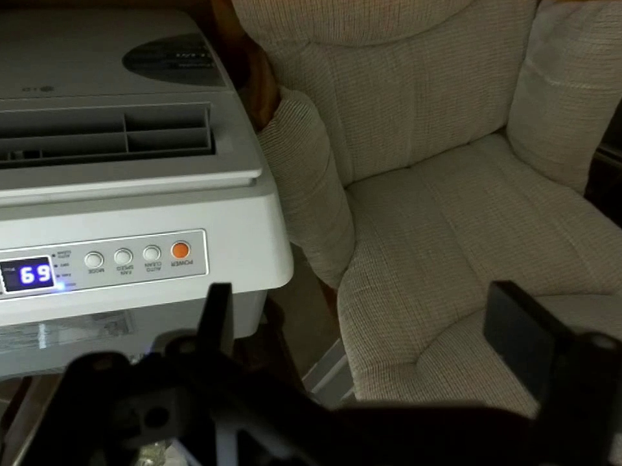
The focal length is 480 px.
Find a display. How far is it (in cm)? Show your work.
Pixel: (25, 272)
Endpoints: (24, 258), (28, 290)
Apparent span = sqrt((28 - 24)^2 + (290 - 258)^2) = 32 px
Real span: about 2.9 cm
Distance from the camera = focal length * real span / apparent span = 480 * 2.9 / 32 = 43.5 cm
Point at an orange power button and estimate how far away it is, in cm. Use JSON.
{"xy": [181, 250], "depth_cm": 44.7}
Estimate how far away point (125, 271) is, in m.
0.441
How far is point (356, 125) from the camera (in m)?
0.872
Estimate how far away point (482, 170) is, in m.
0.952
